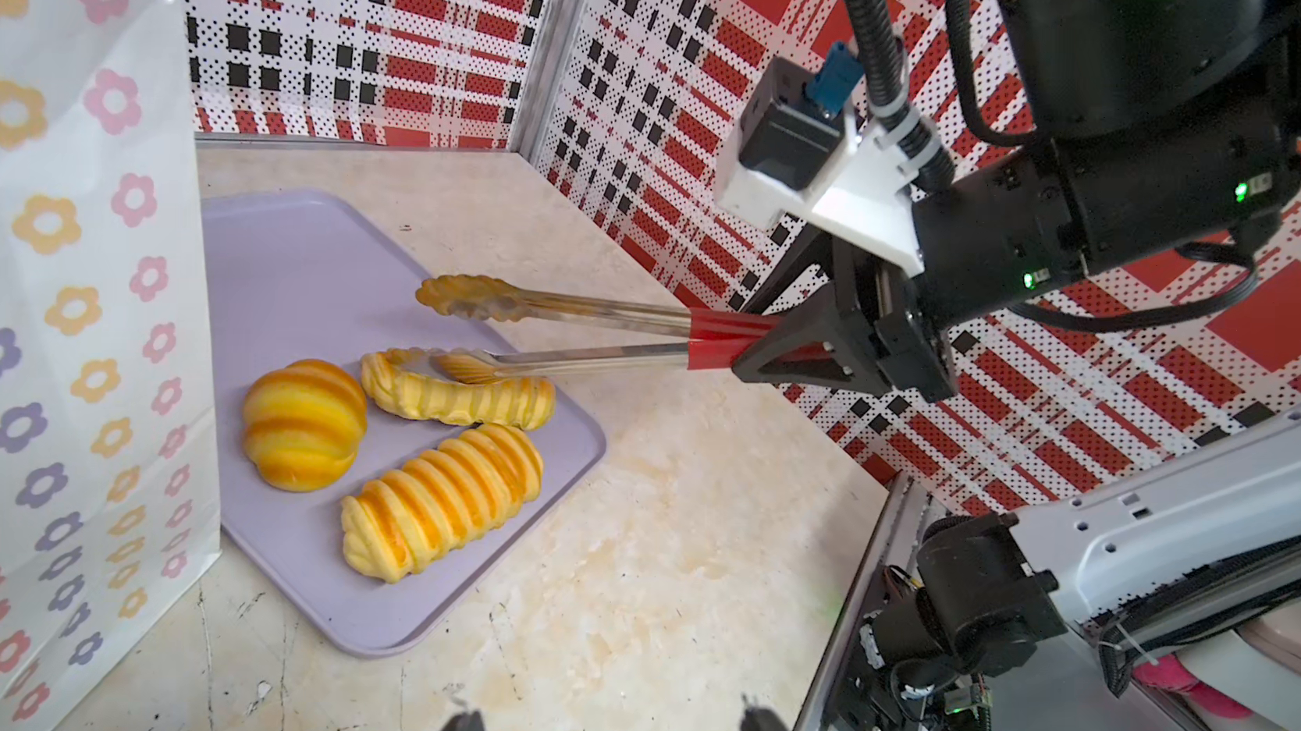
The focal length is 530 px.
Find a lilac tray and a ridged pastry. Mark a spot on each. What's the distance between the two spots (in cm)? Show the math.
Lilac tray: at (312, 282), depth ~ 44.5 cm
Ridged pastry: at (463, 487), depth ~ 33.6 cm
Offset in the image plane ~ 22.1 cm
Depth offset = 44.5 - 33.6 = 10.9 cm
Total distance = sqrt(offset in the image plane**2 + depth offset**2) = sqrt(22.1**2 + 10.9**2) = 24.6 cm
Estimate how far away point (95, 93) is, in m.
0.127
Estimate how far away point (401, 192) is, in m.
0.602
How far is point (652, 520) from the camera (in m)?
0.450
